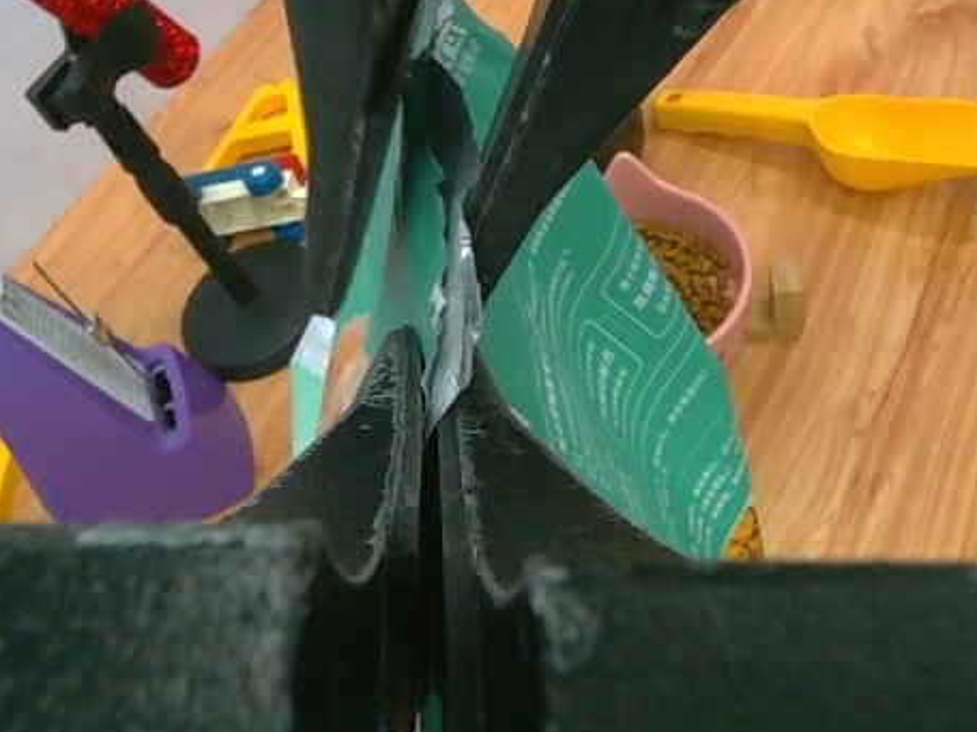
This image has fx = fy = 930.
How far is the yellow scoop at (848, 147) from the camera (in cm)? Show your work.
True size ≈ 5.5 cm
Opposite edges: (847, 185), (850, 95)
Size in the image = √((850 − 847)² + (185 − 95)²) = 90 px
Distance = focal length × true size ÷ size in the image = 930 × 5.5 ÷ 90 = 56.8 cm
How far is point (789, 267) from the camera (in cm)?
48.8
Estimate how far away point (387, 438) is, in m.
0.097
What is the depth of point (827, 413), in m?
0.478
